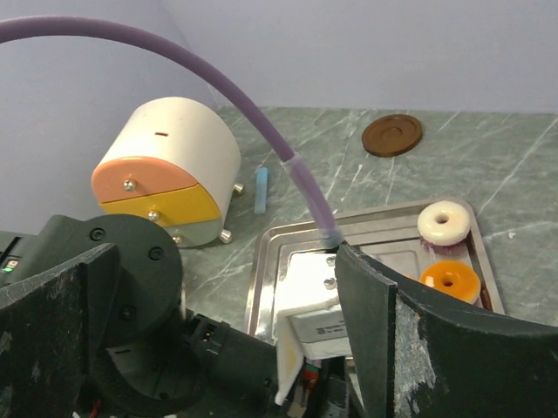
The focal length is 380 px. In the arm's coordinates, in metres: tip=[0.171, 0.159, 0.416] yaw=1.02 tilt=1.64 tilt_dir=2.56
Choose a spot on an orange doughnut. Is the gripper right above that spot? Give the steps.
Orange doughnut: pixel (448, 276)
Spot straight below the gripper: below the image
Offset right in the image: about 0.129 m
Offset up in the image: about 0.188 m
Image right, in the arm's axes = (cos(yaw), sin(yaw)) = (cos(1.02), sin(1.02)) = (0.523, 0.852)
Image up, in the arm's axes = (-sin(yaw), cos(yaw)) = (-0.852, 0.523)
Move = offset right * image right + offset up * image up = 0.129 * (0.523, 0.852) + 0.188 * (-0.852, 0.523) = (-0.093, 0.208) m
New position = tip + move = (0.171, 0.159) + (-0.093, 0.208) = (0.078, 0.367) m
Distance to move = sqrt((-0.093)^2 + 0.208^2) = 0.228 m
Lined up (within 0.02 m)? 0.228 >= 0.02, so no
